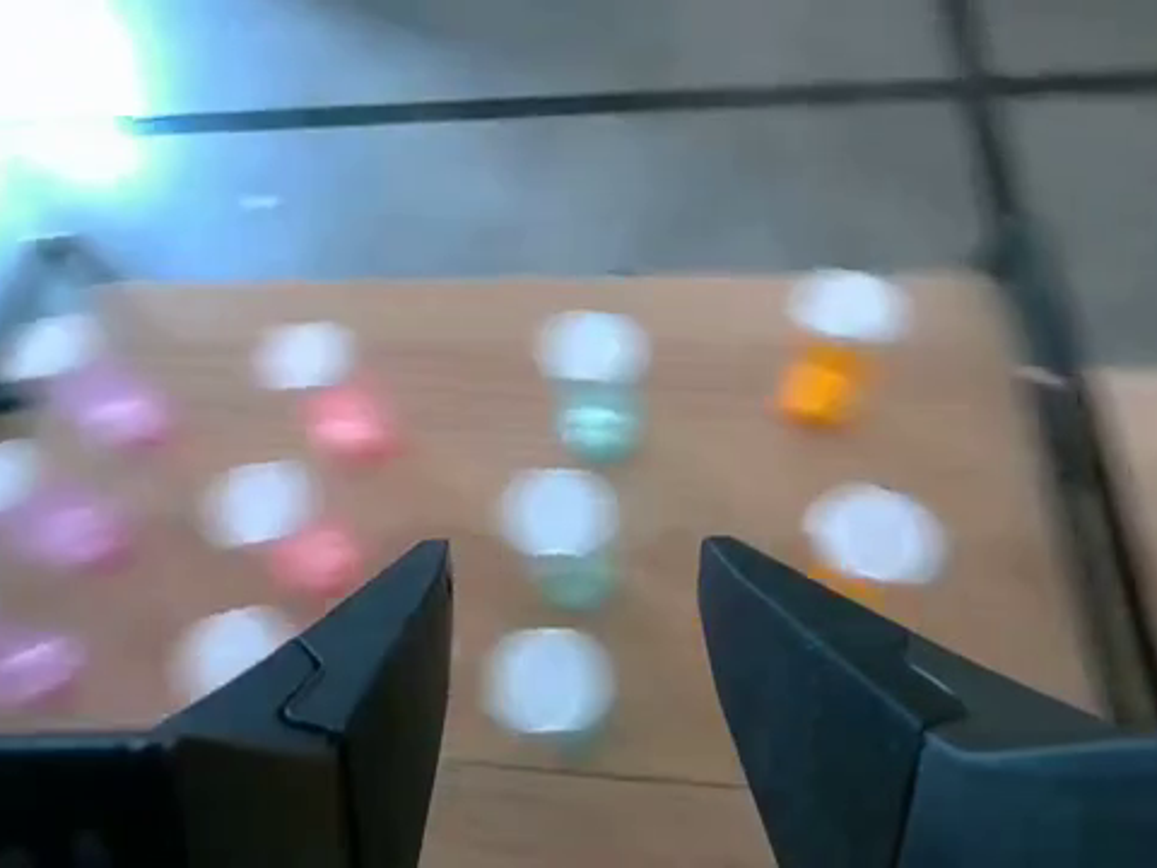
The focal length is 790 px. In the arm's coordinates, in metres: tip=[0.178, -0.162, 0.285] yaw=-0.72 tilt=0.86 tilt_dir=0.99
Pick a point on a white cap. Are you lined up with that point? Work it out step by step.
White cap: at (550, 688)
Where the gripper would land, going straight down: (628, 728)
Error right in the image ≈ -0.017 m
Error up in the image ≈ 0.001 m
Image right, in the arm's axes = (cos(yaw), sin(yaw)) = (cos(-0.72), sin(-0.72)) = (0.752, -0.659)
Image up, in the arm's axes = (-sin(yaw), cos(yaw)) = (0.659, 0.752)
Move = error right × image right + error up × image up = -0.017 × (0.752, -0.659) + 0.001 × (0.659, 0.752) = (-0.012, 0.012) m
Target = tip + move = (0.178, -0.162) + (-0.012, 0.012) = (0.166, -0.150) m
Distance to move = √((-0.012)² + 0.012²) = 0.017 m
Lined up (within 0.02 m)? 0.017 < 0.02, so yes
